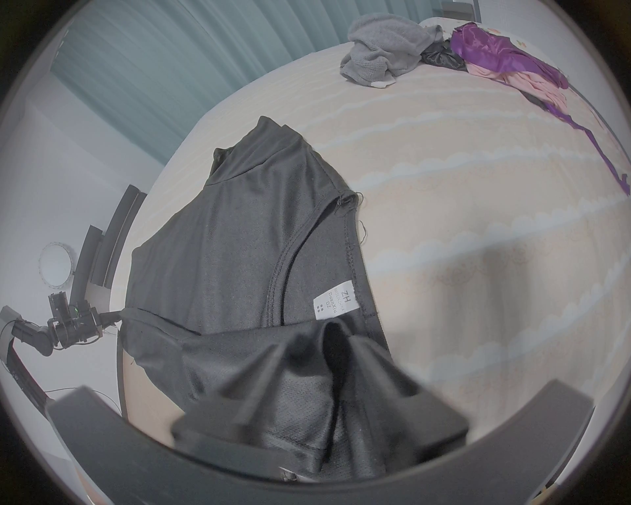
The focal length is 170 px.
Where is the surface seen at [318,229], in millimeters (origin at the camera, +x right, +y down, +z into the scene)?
(3, -19, 140)

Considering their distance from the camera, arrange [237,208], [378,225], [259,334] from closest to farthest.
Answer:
1. [259,334]
2. [378,225]
3. [237,208]

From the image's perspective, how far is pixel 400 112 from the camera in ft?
0.53

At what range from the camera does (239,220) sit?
0.18 metres

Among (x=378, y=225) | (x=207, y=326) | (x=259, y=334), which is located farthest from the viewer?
(x=207, y=326)

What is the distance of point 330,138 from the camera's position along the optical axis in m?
0.18

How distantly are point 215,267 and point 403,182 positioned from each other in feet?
0.68

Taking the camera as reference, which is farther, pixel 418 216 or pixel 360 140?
pixel 360 140

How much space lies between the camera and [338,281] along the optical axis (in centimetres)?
11.6

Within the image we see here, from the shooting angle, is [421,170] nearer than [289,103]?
Yes

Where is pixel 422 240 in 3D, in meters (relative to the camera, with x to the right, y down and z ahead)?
(0.076, -0.009, 0.108)

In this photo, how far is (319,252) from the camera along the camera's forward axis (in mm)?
132

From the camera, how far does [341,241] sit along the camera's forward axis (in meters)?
0.13

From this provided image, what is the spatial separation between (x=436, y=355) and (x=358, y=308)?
5.8 centimetres

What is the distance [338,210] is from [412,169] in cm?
7.9

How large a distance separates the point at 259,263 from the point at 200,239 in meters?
0.12

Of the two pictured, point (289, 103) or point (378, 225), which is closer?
point (378, 225)

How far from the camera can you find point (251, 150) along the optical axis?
228 millimetres

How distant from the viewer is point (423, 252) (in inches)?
4.16

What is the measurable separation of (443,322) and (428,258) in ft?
0.14

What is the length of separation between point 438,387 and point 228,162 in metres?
0.36

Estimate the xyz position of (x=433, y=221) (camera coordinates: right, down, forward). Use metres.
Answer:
(0.088, -0.023, 0.109)

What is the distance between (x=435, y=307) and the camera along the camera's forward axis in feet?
0.30
